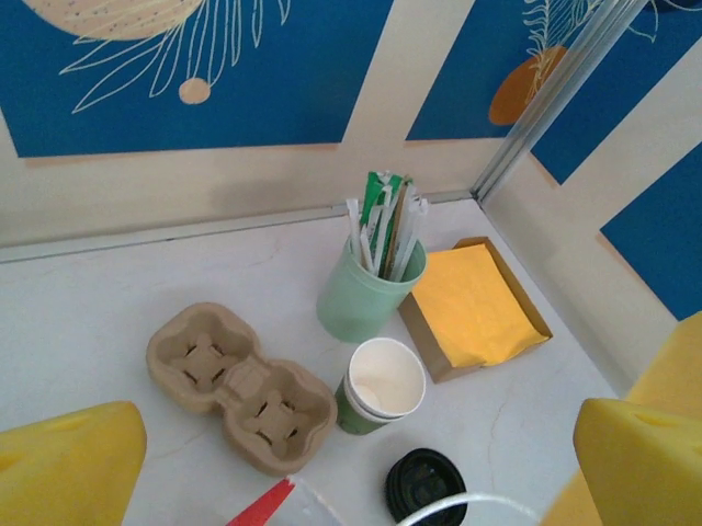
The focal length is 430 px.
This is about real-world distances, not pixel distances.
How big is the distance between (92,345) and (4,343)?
8.8cm

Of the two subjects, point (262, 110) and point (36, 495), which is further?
point (262, 110)

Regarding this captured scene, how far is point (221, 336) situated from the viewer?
0.506 metres

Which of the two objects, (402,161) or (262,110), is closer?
(262,110)

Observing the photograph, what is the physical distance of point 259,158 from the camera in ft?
2.079

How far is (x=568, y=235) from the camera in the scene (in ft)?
2.694

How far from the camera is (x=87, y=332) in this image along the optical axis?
51.5 centimetres

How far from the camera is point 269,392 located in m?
0.496

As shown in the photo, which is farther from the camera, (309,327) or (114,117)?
(309,327)

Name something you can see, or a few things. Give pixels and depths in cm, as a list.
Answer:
- green straw holder (368,290): 52.2 cm
- brown cup carrier (241,384): 45.8 cm

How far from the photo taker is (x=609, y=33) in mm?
689

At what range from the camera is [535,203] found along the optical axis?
0.873 meters

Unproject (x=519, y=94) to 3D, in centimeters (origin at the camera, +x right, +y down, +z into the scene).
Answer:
(30.1, -30.1, 76.8)

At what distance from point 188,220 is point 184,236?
0.042 metres

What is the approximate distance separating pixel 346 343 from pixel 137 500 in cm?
30.5

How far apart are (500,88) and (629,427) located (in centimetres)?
76.1

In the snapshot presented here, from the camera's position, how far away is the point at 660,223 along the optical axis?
683mm

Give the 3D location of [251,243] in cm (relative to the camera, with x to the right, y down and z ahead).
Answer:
(-15.5, -2.9, 67.0)
